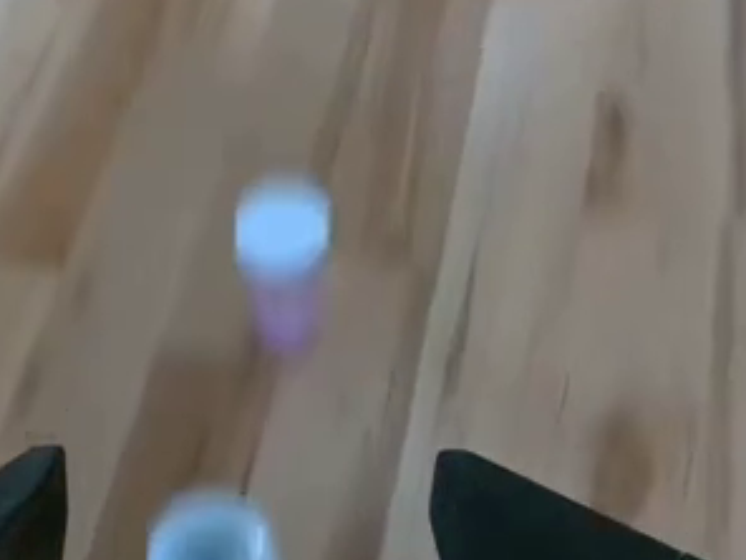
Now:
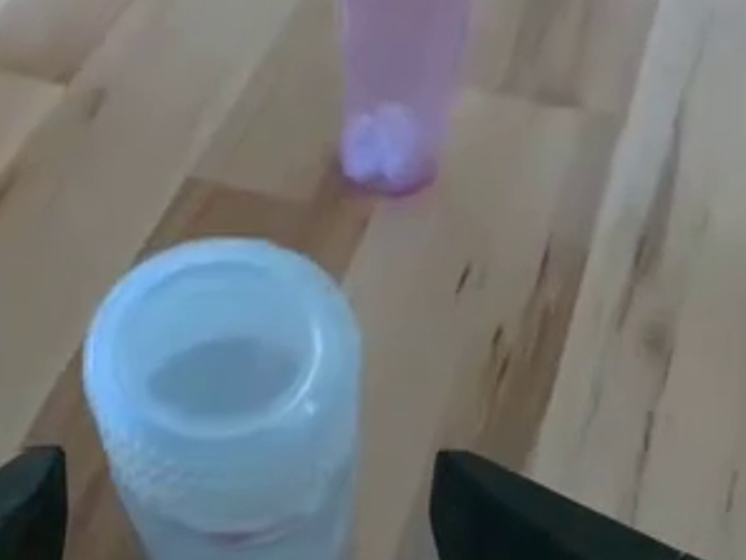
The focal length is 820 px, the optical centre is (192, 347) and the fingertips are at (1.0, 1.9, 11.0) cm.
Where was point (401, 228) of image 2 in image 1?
[300, 373]
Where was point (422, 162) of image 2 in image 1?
[307, 328]
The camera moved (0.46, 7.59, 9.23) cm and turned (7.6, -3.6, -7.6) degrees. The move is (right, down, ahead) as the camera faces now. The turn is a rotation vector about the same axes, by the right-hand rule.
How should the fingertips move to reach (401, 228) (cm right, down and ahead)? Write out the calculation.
In image 1: (300, 373)
Lens distortion: small
With the camera's turn undone = (300, 373) rotated by (-7.6, 3.6, 7.6) degrees = (343, 502)
Parallax in y = 502 - 228 = 274 px
Pixels from centre = 502 - 347 = 155 px
Depth = (focal length · move down - pixels from centre · move ahead) / parallax = (820 · 7.59 - 155 · 9.23) / 274 = (6223.8 - 1430.65) / 274 = 4793.15 / 274 = 17.5 cm
Right of the camera = (x - centre x) · depth / focal length = (401 - 192) · 17.5 / 820 = 4.5 cm
Down from the camera = (y - centre y) · depth / focal length = (228 - 347) · 17.5 / 820 = -2.5 cm
From the fingertips = (right, down, depth) - fingertips = (4.5, -2.5, 17.5) - (1.0, 1.9, 11.0) = (3.5, -4.4, 6.5) cm
Between the fingers? no
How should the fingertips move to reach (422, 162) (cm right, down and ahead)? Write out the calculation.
In image 1: (307, 328)
Lens distortion: small
With the camera's turn undone = (307, 328) rotated by (-7.6, 3.6, 7.6) degrees = (355, 456)
Parallax in y = 456 - 162 = 294 px
Pixels from centre = 456 - 347 = 109 px
Depth = (focal length · move down - pixels from centre · move ahead) / parallax = (820 · 7.59 - 109 · 9.23) / 294 = (6223.8 - 1006.07) / 294 = 5217.73 / 294 = 17.7 cm
Right of the camera = (x - centre x) · depth / focal length = (422 - 192) · 17.7 / 820 = 5.0 cm
Down from the camera = (y - centre y) · depth / focal length = (162 - 347) · 17.7 / 820 = -4.0 cm
From the fingertips = (right, down, depth) - fingertips = (5.0, -4.0, 17.7) - (1.0, 1.9, 11.0) = (4.0, -5.9, 6.7) cm
Between the fingers? no
